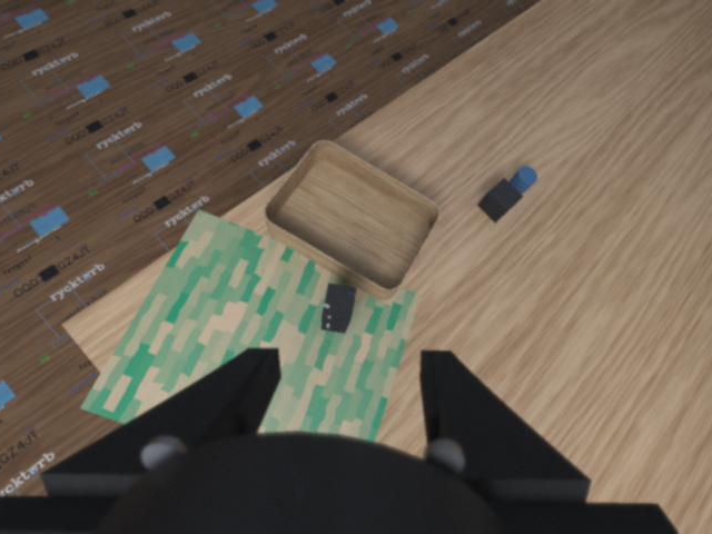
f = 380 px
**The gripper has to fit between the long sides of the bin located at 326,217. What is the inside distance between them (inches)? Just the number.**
5.4

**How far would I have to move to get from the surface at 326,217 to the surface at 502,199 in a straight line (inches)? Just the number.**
9.8

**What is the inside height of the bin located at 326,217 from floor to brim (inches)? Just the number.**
1.8

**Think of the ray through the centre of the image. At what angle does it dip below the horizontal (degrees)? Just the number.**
71

